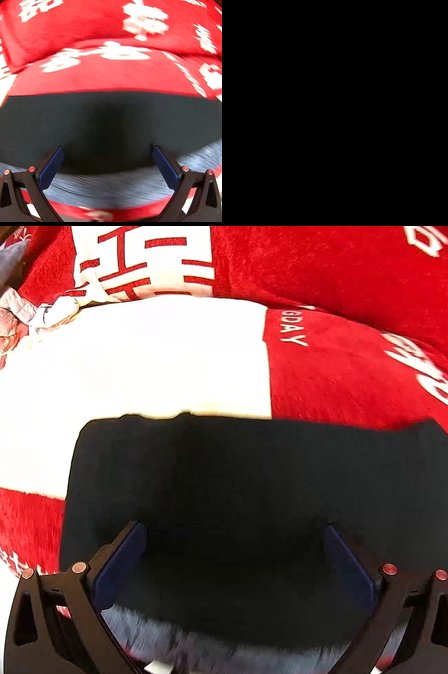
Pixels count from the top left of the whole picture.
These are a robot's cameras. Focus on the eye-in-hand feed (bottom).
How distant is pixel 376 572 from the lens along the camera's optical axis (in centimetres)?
5.8

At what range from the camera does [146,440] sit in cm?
15.2

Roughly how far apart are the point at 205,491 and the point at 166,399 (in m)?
0.109

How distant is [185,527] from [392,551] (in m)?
0.145

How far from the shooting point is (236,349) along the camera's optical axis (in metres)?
0.239

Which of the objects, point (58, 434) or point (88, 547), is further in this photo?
point (58, 434)

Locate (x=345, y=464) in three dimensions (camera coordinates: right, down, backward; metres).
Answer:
(0.085, 0.010, -0.132)

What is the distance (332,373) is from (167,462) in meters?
0.204

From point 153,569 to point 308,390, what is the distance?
20.7cm

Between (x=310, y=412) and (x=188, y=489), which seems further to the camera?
(x=310, y=412)

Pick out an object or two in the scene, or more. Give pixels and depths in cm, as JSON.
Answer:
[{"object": "blanket", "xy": [128, 371], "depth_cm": 22.3}]

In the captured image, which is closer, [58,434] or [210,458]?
[210,458]

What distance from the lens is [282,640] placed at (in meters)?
0.086

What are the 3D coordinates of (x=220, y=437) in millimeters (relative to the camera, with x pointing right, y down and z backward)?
(-3, -8, -148)

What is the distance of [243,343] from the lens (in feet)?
0.803

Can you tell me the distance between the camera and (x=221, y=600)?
0.339 ft

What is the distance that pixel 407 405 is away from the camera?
186 millimetres

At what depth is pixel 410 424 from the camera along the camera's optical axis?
0.559 ft
